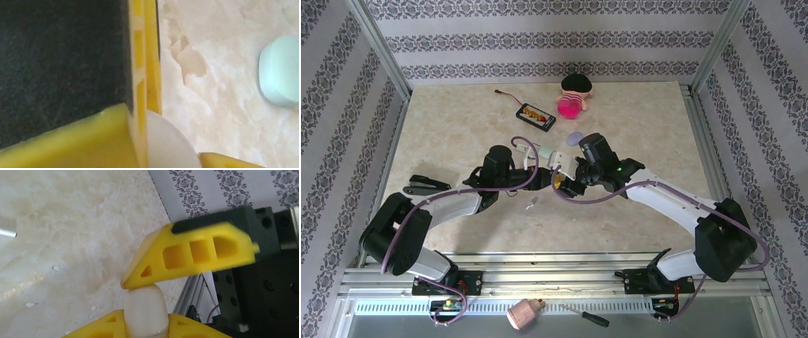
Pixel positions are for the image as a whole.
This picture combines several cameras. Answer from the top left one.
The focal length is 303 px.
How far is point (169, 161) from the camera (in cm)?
7.7
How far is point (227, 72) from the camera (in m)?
0.266
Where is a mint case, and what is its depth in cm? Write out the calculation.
Pixel: (287, 71)
Endpoints: (285, 36), (289, 106)
Size in pixels = √((289 − 285)² + (106 − 36)²) = 70 px
Real size ≈ 6.0 cm
Depth = focal length × real size ÷ size in pixels = 303 × 6.0 ÷ 70 = 26.0 cm
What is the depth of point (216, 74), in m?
0.264
